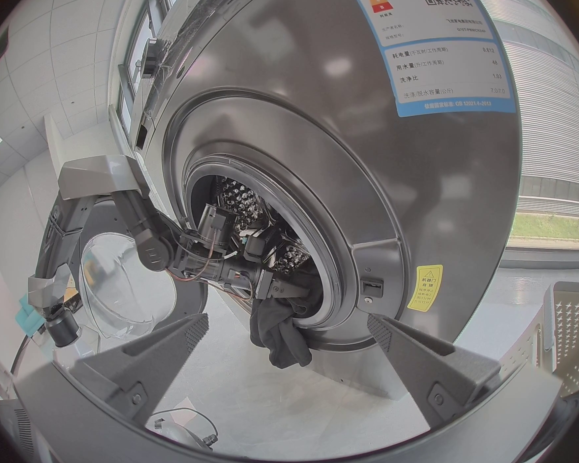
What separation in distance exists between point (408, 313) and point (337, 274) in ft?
0.259

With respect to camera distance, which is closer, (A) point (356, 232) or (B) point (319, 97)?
(B) point (319, 97)

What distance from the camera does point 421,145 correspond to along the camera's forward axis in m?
0.070

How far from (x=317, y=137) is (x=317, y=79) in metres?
0.036

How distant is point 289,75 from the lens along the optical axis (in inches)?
3.27

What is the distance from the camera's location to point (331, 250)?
0.156 metres

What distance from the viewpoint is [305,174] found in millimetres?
129

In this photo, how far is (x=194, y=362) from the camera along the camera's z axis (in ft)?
1.830

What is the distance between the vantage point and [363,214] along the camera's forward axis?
11.8 cm

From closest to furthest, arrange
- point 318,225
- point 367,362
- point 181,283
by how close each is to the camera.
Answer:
point 318,225 < point 367,362 < point 181,283

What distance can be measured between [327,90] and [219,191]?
288 mm

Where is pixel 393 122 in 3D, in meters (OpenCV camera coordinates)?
(0.054, -0.056, 0.071)

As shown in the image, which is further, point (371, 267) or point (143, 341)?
point (371, 267)

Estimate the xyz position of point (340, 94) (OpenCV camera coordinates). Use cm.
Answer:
(2.9, -7.6, 7.7)

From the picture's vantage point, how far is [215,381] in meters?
0.475

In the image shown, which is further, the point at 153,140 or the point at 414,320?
the point at 153,140

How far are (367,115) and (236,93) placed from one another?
0.333ft

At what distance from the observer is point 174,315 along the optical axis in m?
0.395

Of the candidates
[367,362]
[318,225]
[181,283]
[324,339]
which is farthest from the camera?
[181,283]

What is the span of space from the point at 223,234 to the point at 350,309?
0.650ft

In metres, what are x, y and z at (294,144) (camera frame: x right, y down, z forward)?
(0.004, -0.063, 0.117)

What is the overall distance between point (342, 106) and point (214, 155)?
0.148 meters

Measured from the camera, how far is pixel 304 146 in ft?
0.370
